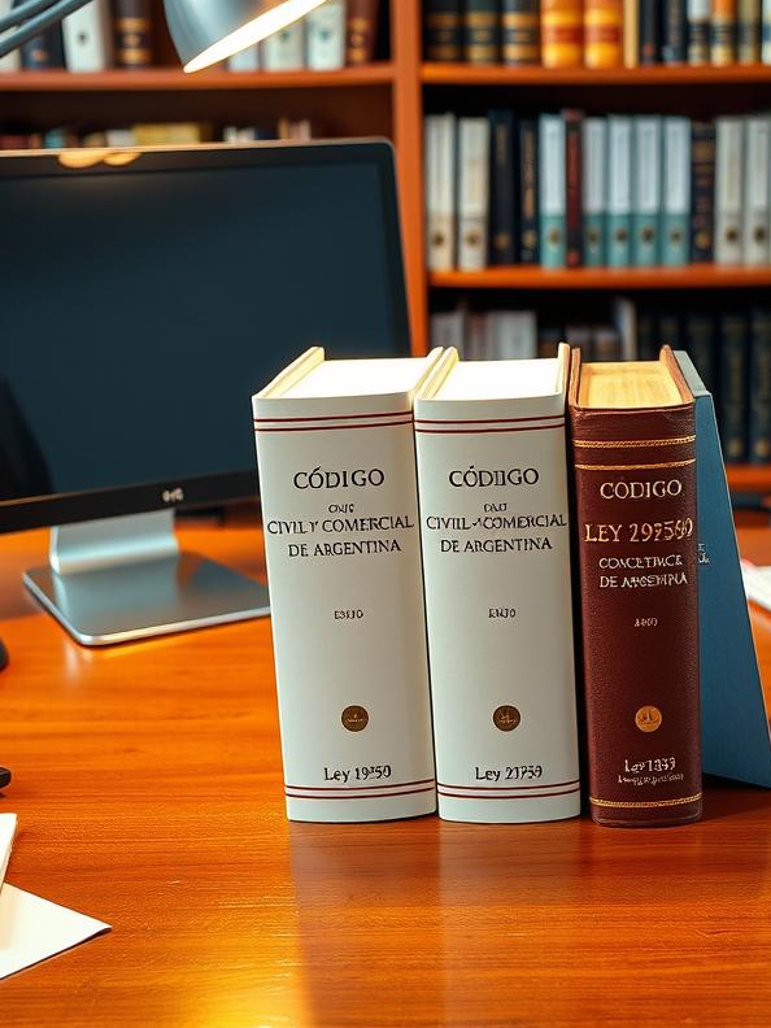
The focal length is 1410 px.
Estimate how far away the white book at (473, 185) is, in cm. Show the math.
Edges: (473, 117), (473, 271)
Actual size ≈ 27.2 cm
Apparent size = 271 − 117 = 154 px
Depth = focal length × actual size / apparent size = 1410 × 27.2 / 154 = 249.0 cm
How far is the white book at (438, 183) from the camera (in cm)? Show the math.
Edges: (440, 114), (440, 271)
Actual size ≈ 27.6 cm
Apparent size = 271 − 114 = 157 px
Depth = focal length × actual size / apparent size = 1410 × 27.6 / 157 = 247.9 cm
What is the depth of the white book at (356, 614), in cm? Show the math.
Edges: (344, 360), (347, 823)
Actual size ≈ 28.9 cm
Apparent size = √((347 − 344)² + (823 − 360)²) = 463 px
Depth = focal length × actual size / apparent size = 1410 × 28.9 / 463 = 88.0 cm
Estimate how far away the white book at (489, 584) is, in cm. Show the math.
Edges: (489, 362), (507, 825)
Actual size ≈ 28.6 cm
Apparent size = √((507 − 489)² + (825 − 362)²) = 463 px
Depth = focal length × actual size / apparent size = 1410 × 28.6 / 463 = 87.1 cm
